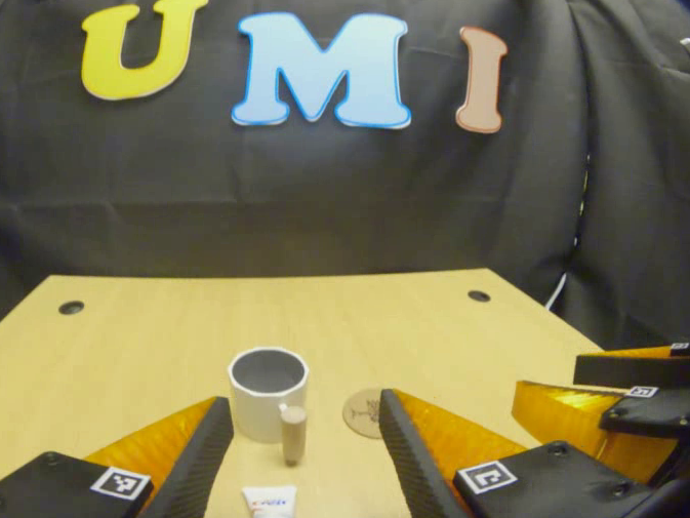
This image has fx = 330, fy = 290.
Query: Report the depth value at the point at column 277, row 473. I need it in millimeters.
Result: about 261 millimeters
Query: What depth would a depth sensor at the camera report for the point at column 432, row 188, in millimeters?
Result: about 738 millimeters
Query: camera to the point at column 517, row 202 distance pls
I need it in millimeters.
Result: about 735 millimeters
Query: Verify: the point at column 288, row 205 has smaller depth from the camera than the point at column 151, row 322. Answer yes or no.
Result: no
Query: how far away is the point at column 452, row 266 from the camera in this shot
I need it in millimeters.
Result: about 837 millimeters
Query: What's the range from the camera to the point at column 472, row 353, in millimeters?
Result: about 503 millimeters
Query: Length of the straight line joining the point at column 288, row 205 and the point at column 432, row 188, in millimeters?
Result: about 337 millimeters
